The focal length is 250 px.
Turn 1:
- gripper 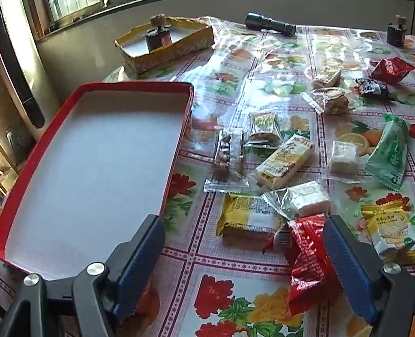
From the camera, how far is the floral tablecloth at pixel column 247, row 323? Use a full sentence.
The image puts the floral tablecloth at pixel column 247, row 323 at a depth of 6.6 in.
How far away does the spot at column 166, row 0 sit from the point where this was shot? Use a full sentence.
The distance between the lens and the spot at column 166, row 0 is 47.3 in.
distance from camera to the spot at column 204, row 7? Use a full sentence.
Along the camera's viewing axis, the spot at column 204, row 7 is 47.1 in out.
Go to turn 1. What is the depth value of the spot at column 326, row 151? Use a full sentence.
From where the picture was taken, the spot at column 326, row 151 is about 11.1 in away.
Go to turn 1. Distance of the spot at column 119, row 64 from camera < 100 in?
Yes.
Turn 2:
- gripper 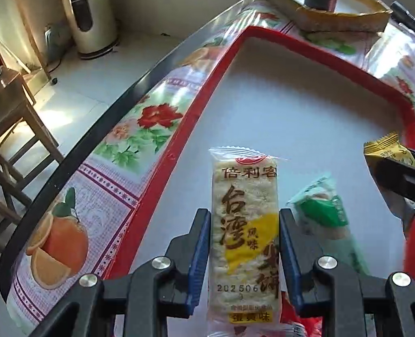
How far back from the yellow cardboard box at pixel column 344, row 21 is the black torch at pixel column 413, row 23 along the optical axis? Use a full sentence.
The difference in camera distance, the black torch at pixel column 413, row 23 minus the yellow cardboard box at pixel column 344, row 21, is 4.1 in.
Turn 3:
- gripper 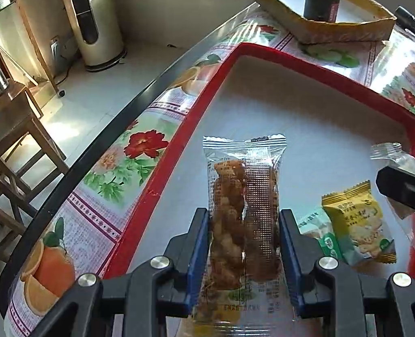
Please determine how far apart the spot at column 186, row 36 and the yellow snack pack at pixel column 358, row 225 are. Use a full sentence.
The estimated distance from the yellow snack pack at pixel column 358, row 225 to the spot at column 186, row 36 is 68.7 in.
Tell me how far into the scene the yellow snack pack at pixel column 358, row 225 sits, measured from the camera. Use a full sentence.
From the lens, the yellow snack pack at pixel column 358, row 225 is about 5.8 in away.
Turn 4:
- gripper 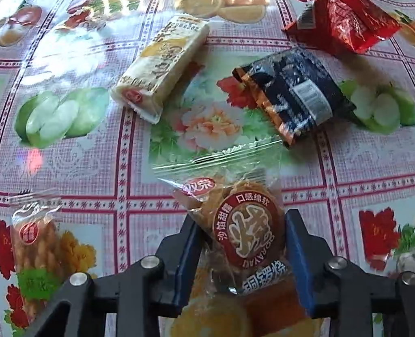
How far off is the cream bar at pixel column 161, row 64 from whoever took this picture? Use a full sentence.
The depth of the cream bar at pixel column 161, row 64 is 5.6 in.
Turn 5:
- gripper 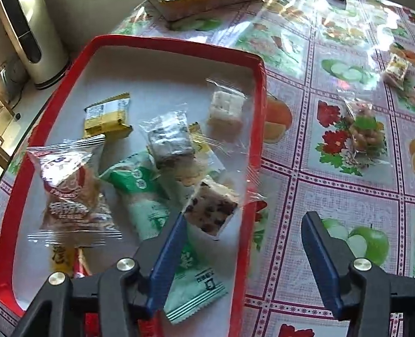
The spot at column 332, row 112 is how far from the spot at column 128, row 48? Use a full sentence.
From the spot at column 128, row 48 to the spot at column 332, row 112 it is 9.8 in.
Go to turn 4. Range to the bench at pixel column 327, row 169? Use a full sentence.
From where the picture was taken, the bench at pixel column 327, row 169 is about 5.4 in away.
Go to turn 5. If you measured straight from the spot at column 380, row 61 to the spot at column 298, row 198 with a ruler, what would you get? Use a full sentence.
Taking depth into account, the spot at column 380, row 61 and the spot at column 298, row 198 are 11.4 in apart.
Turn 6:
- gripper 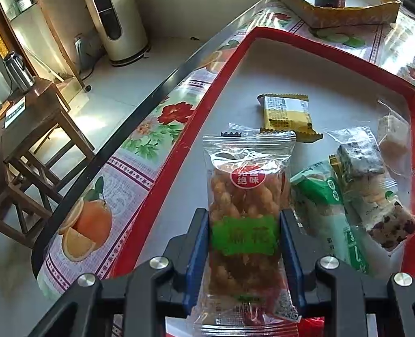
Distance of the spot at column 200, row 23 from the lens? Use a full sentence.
Relative to the camera, the spot at column 200, row 23 sits at a depth of 62.6 in.
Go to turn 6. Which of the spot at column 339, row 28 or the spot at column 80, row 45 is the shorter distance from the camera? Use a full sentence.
Of the spot at column 339, row 28 and the spot at column 80, row 45, the shallower in depth is the spot at column 339, row 28.
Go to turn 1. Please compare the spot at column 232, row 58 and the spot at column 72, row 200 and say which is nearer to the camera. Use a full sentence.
Depth-wise, of the spot at column 232, row 58 and the spot at column 72, row 200, the nearer is the spot at column 72, row 200.
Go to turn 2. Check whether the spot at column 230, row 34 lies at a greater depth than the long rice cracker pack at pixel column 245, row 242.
Yes.
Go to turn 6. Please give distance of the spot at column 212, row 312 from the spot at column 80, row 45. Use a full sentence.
The distance of the spot at column 212, row 312 from the spot at column 80, row 45 is about 83.4 in.
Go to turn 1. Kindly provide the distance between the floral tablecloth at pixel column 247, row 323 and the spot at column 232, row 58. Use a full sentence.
The segment joining the floral tablecloth at pixel column 247, row 323 and the spot at column 232, row 58 has a length of 18.2 in.
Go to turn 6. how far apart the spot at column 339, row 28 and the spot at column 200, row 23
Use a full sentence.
The real-world distance between the spot at column 339, row 28 and the spot at column 200, row 23 is approximately 61.7 in.
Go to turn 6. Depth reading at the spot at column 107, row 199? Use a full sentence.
The spot at column 107, row 199 has a depth from the camera of 8.3 in.
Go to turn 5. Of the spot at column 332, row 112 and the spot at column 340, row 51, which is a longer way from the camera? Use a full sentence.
Between the spot at column 332, row 112 and the spot at column 340, row 51, the one lying at greater depth is the spot at column 340, row 51.
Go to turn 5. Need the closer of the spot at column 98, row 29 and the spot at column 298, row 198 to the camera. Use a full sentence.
Of the spot at column 98, row 29 and the spot at column 298, row 198, the camera is closer to the spot at column 298, row 198.
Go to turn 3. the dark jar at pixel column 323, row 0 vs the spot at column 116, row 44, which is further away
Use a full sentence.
Comparing the dark jar at pixel column 323, row 0 with the spot at column 116, row 44, the object at greater depth is the spot at column 116, row 44.
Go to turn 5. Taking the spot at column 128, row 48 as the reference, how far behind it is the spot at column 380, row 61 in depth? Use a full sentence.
Along the optical axis, the spot at column 380, row 61 is offset behind the spot at column 128, row 48 by 2.1 in.
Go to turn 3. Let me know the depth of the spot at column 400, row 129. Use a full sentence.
The distance from the camera to the spot at column 400, row 129 comes out to 7.6 in.
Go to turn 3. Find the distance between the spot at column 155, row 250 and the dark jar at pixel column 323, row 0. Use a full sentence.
The 3D distance between the spot at column 155, row 250 and the dark jar at pixel column 323, row 0 comes to 15.3 in.
